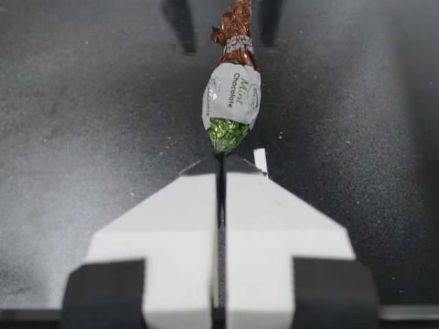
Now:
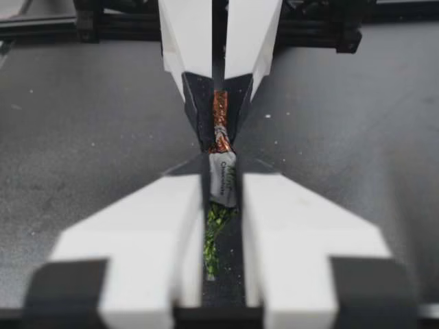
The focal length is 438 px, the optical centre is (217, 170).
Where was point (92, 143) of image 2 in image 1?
[86, 41]
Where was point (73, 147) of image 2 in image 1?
[67, 48]
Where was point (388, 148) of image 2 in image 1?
[393, 17]
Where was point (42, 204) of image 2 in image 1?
[47, 110]
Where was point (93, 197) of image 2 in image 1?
[96, 99]
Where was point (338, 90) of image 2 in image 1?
out of view
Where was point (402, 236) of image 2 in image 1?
[403, 111]
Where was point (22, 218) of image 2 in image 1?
[31, 126]
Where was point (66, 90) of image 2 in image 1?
out of view
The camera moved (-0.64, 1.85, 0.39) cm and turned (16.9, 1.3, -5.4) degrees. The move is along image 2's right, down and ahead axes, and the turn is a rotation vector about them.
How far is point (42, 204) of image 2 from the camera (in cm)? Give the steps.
Match in image 1: (47, 110)
Lens distortion: small
With the camera's turn undone = (47, 110) rotated by (-16.9, -1.3, 5.4) degrees = (36, 224)
Shift in y = 224 − 204 = 20 px
Pixels from centre = 224 − 170 = 54 px
Depth = (focal length × move down − pixels from centre × move ahead) / shift = (438 × 1.85 − 54 × 0.39) / 20 = (810.3 − 21.06) / 20 = 789.24 / 20 = 39.5 cm
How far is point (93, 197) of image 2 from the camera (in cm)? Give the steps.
Match in image 1: (96, 99)
Lens distortion: small
With the camera's turn undone = (96, 99) rotated by (-16.9, -1.3, 5.4) degrees = (87, 217)
Shift in y = 217 − 197 = 20 px
Pixels from centre = 217 − 170 = 47 px
Depth = (focal length × move down − pixels from centre × move ahead) / shift = (438 × 1.85 − 47 × 0.39) / 20 = (810.3 − 18.33) / 20 = 791.97 / 20 = 39.6 cm
